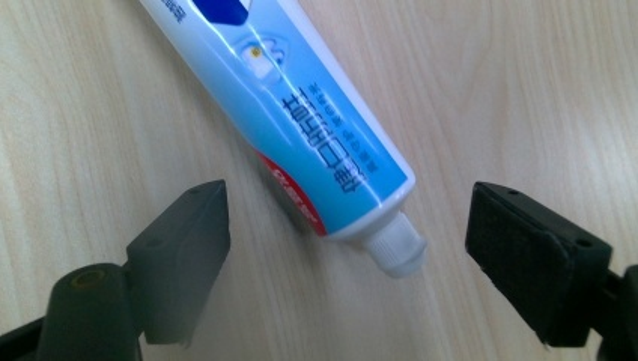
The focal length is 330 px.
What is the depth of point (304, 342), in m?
0.126
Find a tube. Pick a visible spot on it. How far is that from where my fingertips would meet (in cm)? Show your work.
Where the fingertips would meet: at (344, 199), depth ≈ 11.2 cm
Tube: at (301, 119), depth ≈ 9.3 cm
Ahead = object depth − fingertip depth = 9.3 − 11.2 = -1.9 cm
Right of the fingertips ≈ -1.4 cm
Down from the fingertips ≈ -2.4 cm
Distance = √(ahead² + right² + down²) = √((-1.9)² + (-1.4)² + (-2.4)²) = 3.4 cm
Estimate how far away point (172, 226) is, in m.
0.069
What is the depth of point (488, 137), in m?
0.140
